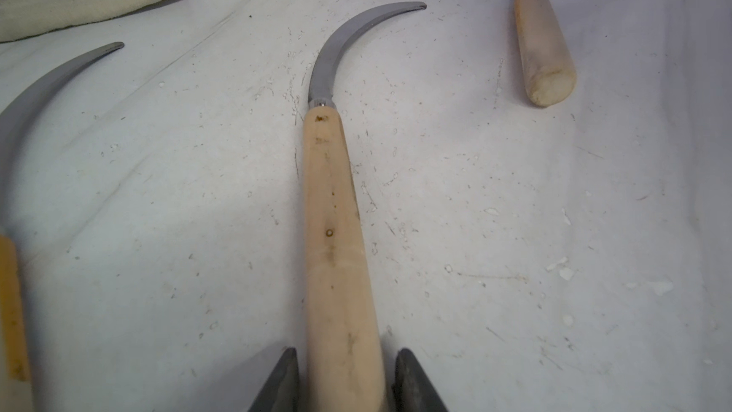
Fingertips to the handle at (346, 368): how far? About 1.4 cm.
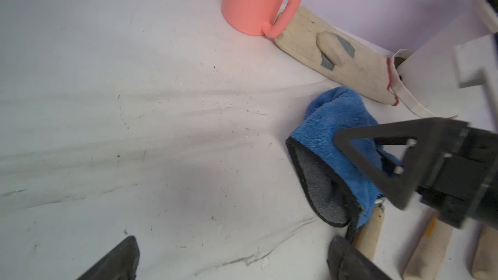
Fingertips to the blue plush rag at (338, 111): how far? About 19.0 cm.
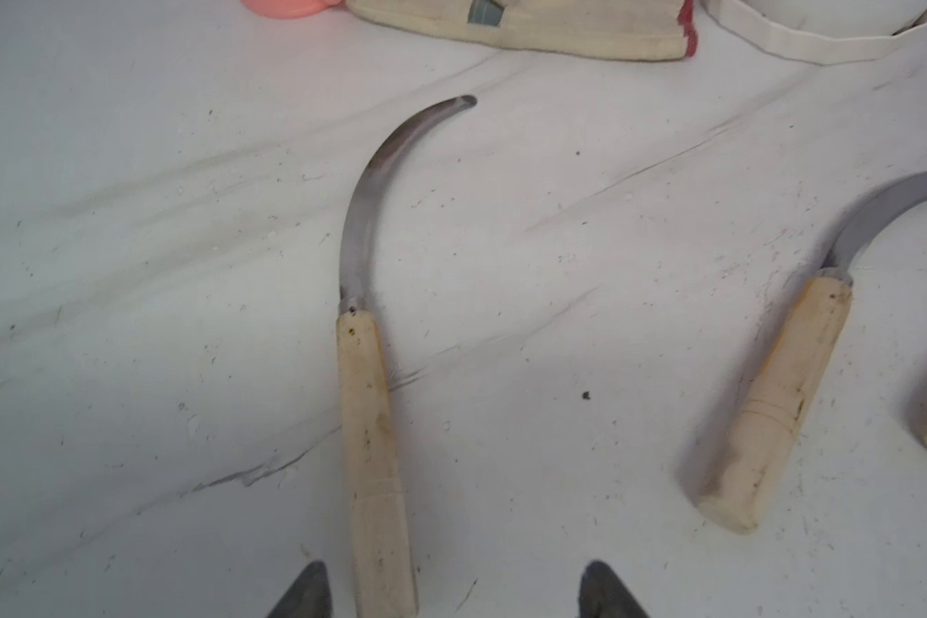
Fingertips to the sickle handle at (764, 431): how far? About 16.2 cm.
